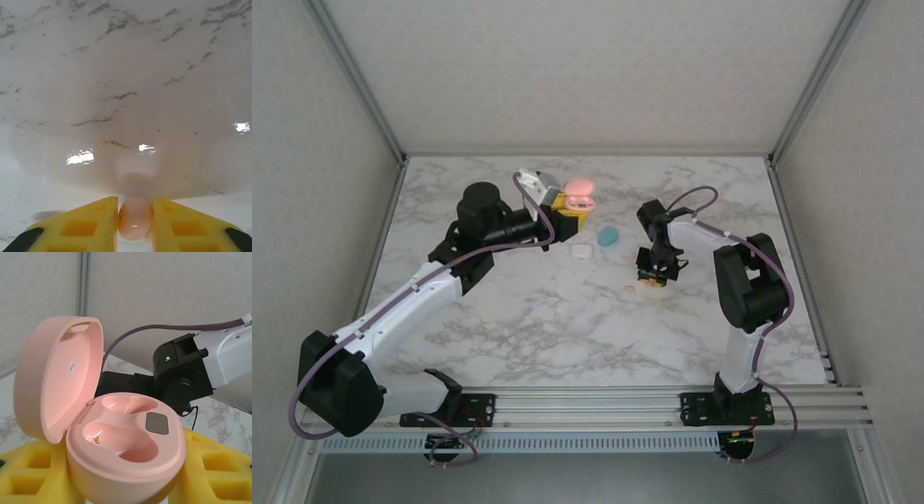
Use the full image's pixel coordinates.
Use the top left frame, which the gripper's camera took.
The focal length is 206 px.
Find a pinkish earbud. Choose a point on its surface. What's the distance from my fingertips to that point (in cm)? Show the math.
Where the fingertips would meet: pixel (136, 204), depth ≈ 9.4 cm
Pinkish earbud: pixel (135, 214), depth ≈ 8.7 cm
Forward = object depth − fingertip depth = 8.7 − 9.4 = -0.7 cm
Right of the fingertips ≈ -0.1 cm
Down from the fingertips ≈ 0.2 cm
Distance = √(forward² + right² + down²) = √((-0.7)² + (-0.1)² + 0.2²) = 0.7 cm
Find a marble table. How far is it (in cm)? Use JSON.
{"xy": [123, 78], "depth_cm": 7.2}
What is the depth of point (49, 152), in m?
0.09
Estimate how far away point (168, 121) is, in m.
0.08
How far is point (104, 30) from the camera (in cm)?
6.5
